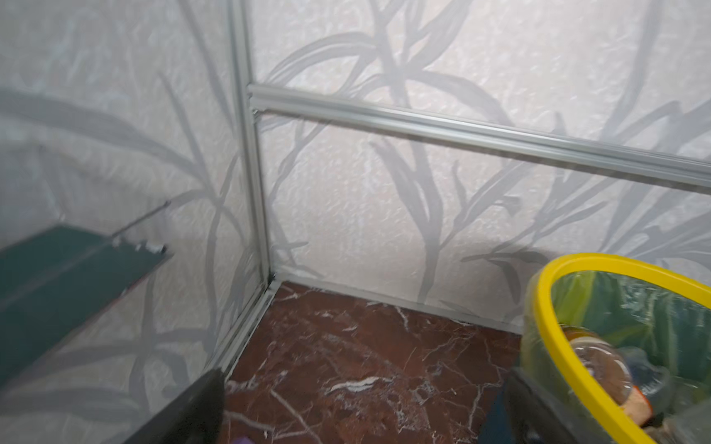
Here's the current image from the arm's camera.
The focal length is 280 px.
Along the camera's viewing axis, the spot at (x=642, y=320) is 33.9 centimeters out.
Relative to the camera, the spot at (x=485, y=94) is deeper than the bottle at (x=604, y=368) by 19.5 centimeters.
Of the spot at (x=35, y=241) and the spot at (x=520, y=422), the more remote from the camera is the spot at (x=35, y=241).
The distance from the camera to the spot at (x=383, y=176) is 53.0 centimeters.
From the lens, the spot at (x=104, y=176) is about 30.2 centimeters away.
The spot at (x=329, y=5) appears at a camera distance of 41.0 centimeters.
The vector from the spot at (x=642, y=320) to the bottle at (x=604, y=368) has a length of 17.5 centimeters.
